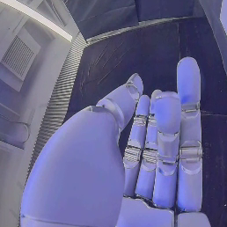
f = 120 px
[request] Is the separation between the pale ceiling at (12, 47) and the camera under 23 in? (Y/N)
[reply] N
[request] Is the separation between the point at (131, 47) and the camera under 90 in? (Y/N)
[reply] Y
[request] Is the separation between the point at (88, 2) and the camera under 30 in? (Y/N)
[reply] N
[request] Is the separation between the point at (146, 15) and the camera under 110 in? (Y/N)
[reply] Y
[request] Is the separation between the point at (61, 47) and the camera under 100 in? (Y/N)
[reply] Y
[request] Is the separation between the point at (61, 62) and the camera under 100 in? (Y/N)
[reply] Y
